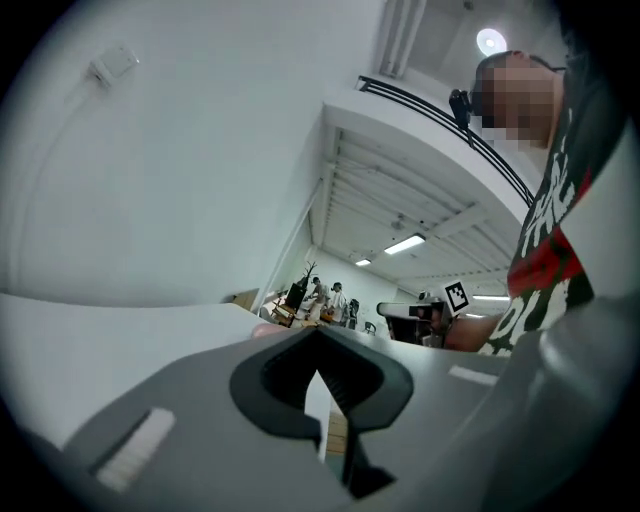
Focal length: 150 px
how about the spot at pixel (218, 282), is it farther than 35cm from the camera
Yes
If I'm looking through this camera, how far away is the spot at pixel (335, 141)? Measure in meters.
Around 1.40m
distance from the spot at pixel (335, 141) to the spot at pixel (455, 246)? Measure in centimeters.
Around 265cm
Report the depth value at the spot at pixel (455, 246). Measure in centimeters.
Around 216cm
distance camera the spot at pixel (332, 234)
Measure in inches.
Around 173in
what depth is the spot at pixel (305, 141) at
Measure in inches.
Around 42in
